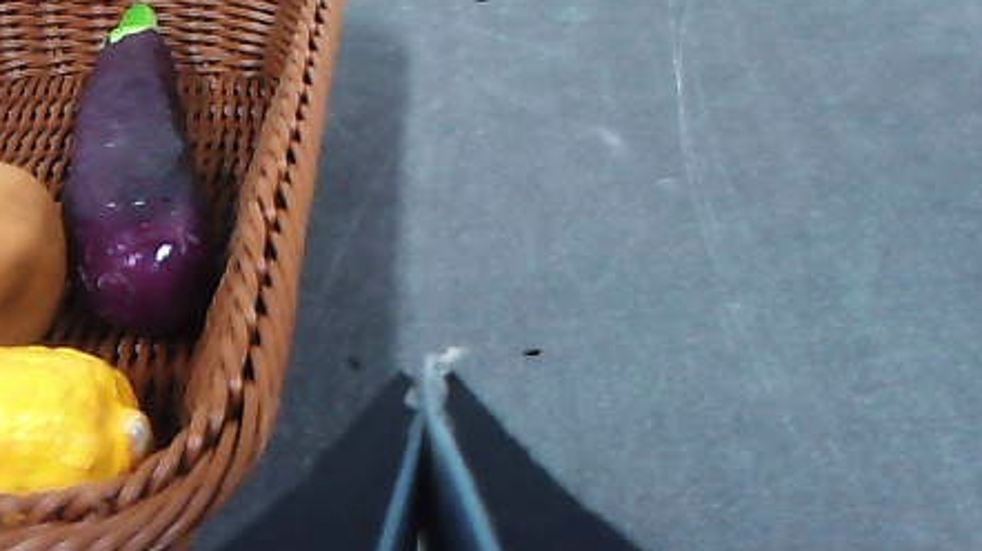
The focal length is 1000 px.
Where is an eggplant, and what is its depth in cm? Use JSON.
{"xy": [136, 203], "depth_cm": 26.9}
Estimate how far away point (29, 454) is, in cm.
20.5
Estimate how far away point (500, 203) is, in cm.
35.4
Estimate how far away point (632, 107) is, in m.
0.404
